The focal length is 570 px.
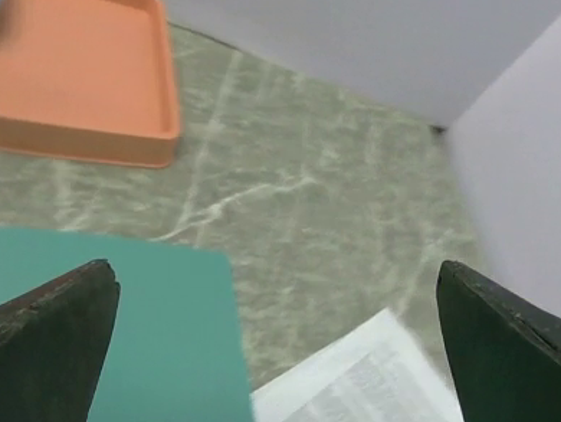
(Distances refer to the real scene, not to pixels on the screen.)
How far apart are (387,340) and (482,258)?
0.239 m

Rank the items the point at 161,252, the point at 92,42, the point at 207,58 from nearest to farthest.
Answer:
the point at 161,252 < the point at 92,42 < the point at 207,58

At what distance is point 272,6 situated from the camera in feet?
2.288

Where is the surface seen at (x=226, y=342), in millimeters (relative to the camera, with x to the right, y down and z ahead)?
(-44, 108, 471)

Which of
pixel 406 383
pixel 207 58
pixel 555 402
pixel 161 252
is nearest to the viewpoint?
pixel 555 402

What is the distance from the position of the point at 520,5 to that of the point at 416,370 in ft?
1.593

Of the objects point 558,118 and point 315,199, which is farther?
point 558,118

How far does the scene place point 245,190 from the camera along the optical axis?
586mm

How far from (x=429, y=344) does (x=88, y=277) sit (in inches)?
20.03

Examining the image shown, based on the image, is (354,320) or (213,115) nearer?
(354,320)

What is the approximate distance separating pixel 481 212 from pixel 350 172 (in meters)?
0.226

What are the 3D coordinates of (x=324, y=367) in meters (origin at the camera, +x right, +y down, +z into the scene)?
(0.039, 0.138, 0.501)

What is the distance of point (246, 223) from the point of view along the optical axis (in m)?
0.560

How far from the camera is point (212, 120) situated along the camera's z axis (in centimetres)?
62.6

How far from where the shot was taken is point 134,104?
1.829 ft

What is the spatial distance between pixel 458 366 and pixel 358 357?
40.8cm

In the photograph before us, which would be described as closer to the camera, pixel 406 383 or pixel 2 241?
pixel 2 241

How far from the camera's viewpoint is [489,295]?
0.372ft

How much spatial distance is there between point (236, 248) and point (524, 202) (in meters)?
0.410

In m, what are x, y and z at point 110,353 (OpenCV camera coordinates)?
(-0.125, 0.105, 0.419)

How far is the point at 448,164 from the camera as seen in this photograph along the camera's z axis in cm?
81.9

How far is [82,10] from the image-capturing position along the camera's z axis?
0.601 metres

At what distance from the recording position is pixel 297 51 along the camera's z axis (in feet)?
2.473
